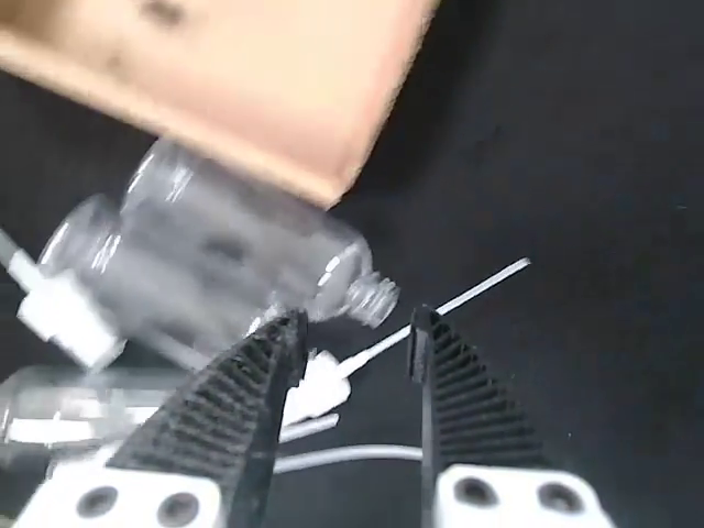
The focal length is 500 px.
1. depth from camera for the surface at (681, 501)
About 25.4 cm.
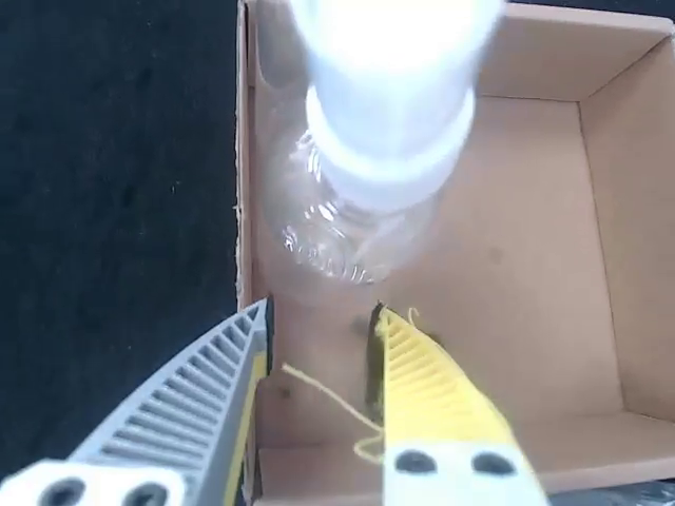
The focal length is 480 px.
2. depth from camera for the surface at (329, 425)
About 17.5 cm.
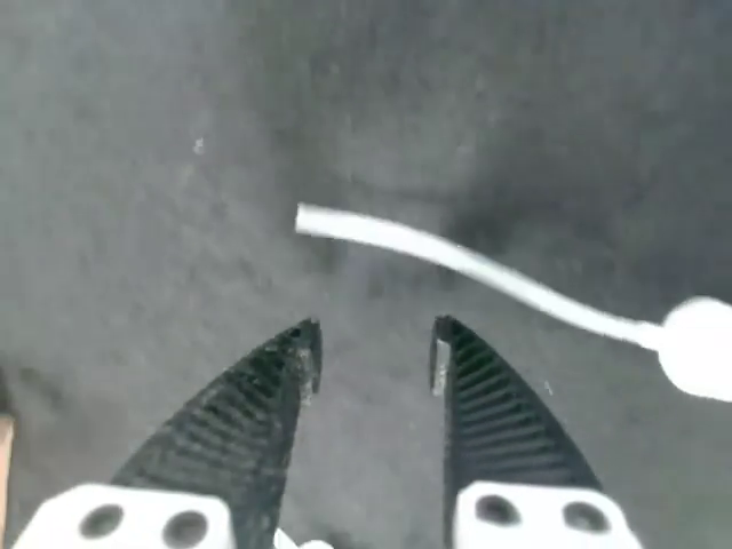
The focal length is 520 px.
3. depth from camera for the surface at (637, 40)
About 9.7 cm.
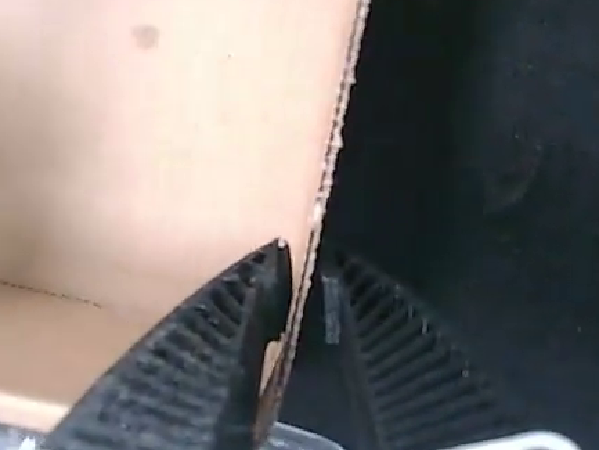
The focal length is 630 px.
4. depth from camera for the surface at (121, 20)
About 15.3 cm.
